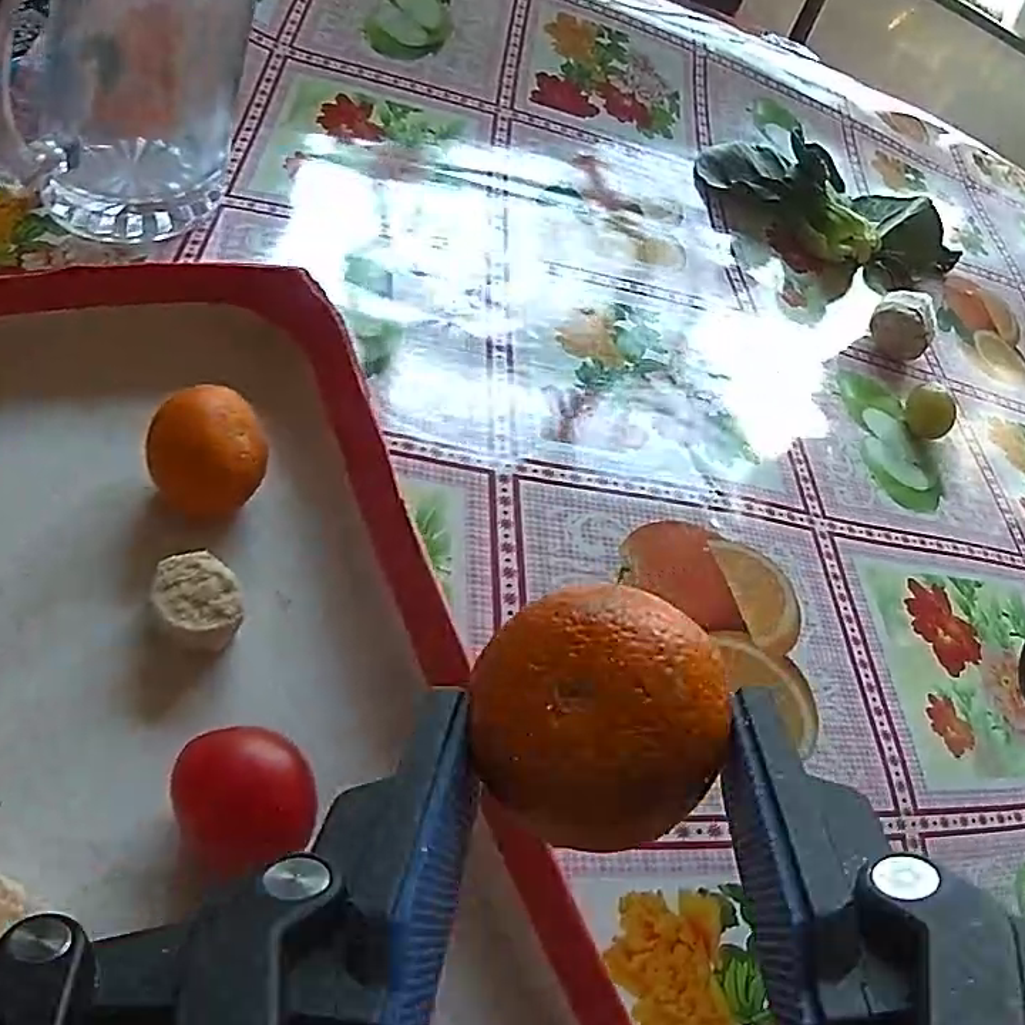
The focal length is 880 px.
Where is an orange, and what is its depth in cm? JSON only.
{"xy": [597, 699], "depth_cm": 10.4}
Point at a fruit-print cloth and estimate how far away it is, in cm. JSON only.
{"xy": [470, 134], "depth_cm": 42.1}
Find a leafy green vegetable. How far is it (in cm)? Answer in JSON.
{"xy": [795, 205], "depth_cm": 47.7}
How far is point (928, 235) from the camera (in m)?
0.510
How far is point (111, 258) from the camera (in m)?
0.283
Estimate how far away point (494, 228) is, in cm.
38.1
